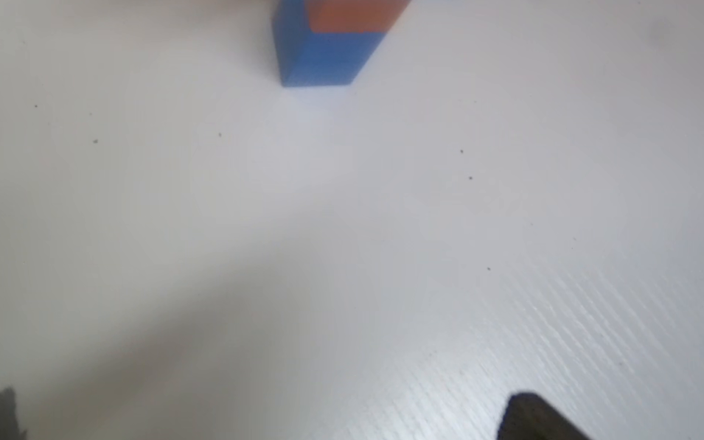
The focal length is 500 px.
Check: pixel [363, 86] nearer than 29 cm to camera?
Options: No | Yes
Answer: Yes
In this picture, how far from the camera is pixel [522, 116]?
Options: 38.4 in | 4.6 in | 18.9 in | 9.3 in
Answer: 9.3 in
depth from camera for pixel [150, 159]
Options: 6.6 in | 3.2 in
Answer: 6.6 in
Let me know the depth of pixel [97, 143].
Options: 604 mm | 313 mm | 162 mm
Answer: 162 mm
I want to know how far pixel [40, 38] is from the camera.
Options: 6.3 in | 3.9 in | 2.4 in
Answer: 6.3 in
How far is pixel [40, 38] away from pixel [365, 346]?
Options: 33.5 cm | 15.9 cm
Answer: 15.9 cm
